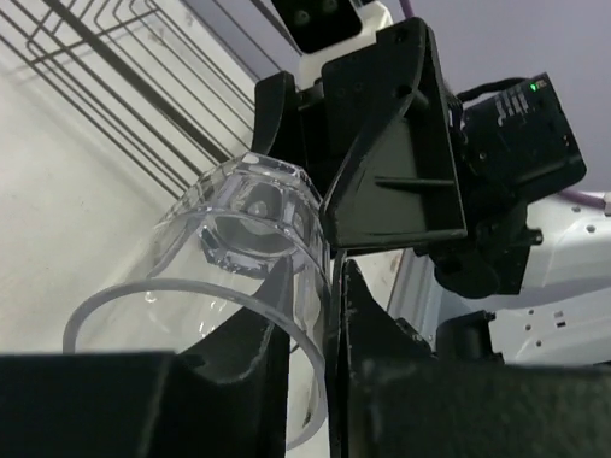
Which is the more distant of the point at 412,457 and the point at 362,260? point at 362,260
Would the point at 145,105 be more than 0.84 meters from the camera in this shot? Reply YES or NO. NO
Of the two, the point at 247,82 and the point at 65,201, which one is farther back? point at 247,82
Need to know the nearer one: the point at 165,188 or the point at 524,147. point at 524,147
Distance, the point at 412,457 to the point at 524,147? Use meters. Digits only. 0.252
